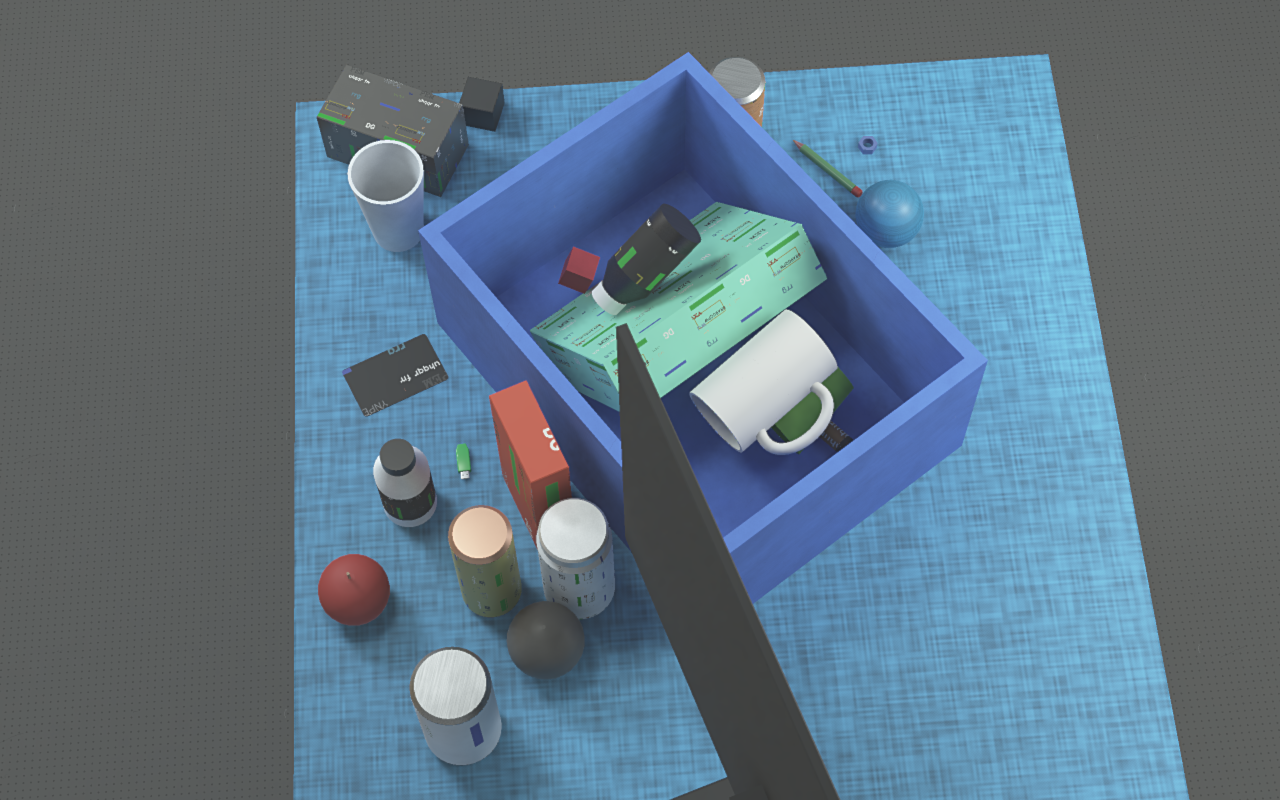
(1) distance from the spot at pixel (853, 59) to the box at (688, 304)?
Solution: Around 1.26 metres, point to point.
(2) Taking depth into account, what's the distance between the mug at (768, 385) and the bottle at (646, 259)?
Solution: 0.15 metres
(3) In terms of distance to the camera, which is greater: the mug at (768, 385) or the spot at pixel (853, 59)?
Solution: The spot at pixel (853, 59) is further.
